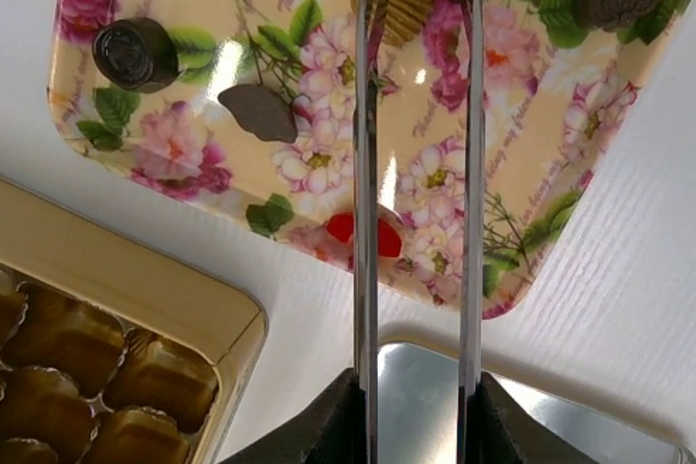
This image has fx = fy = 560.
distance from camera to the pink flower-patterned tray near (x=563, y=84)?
Roughly 21.9 centimetres from the viewpoint.

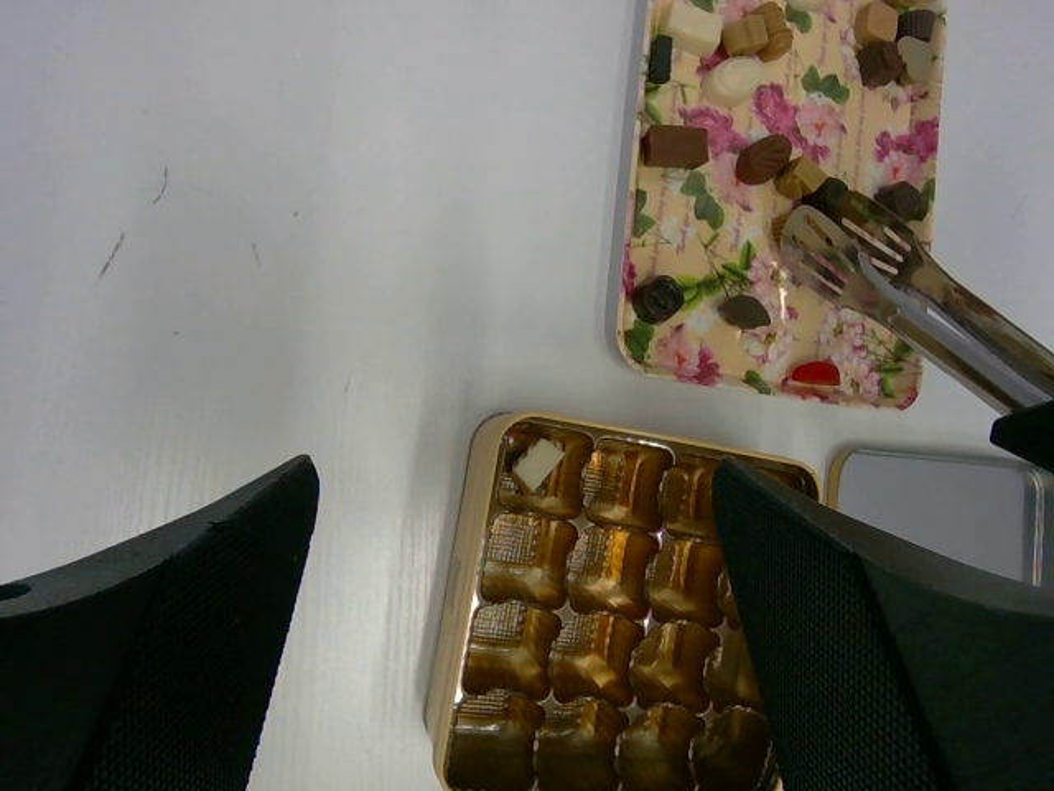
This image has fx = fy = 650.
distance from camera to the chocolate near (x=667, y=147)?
Roughly 36.8 centimetres from the viewpoint.

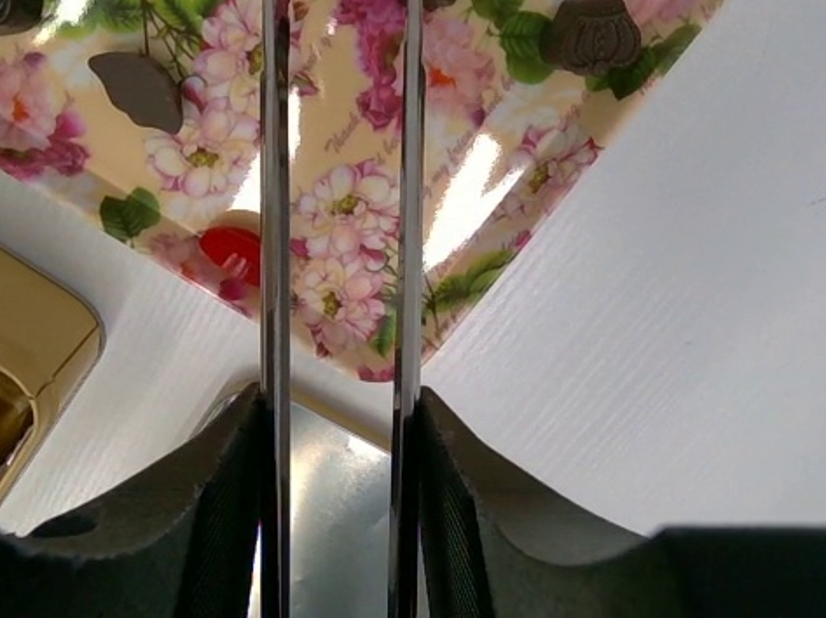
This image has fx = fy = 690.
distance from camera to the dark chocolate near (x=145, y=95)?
Roughly 21.2 centimetres from the viewpoint.

